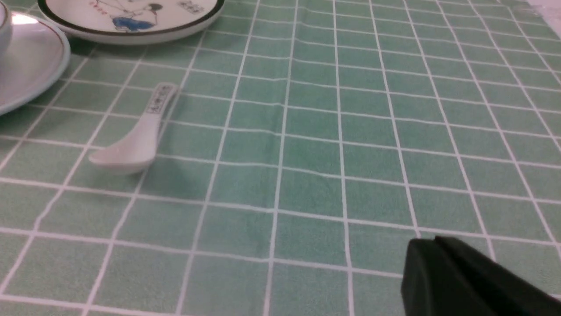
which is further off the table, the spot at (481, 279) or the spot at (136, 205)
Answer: spot at (481, 279)
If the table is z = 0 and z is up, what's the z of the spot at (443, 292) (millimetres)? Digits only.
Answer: 144
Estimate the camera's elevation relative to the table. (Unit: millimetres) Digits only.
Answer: 222
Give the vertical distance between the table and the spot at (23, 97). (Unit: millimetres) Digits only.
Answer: 21
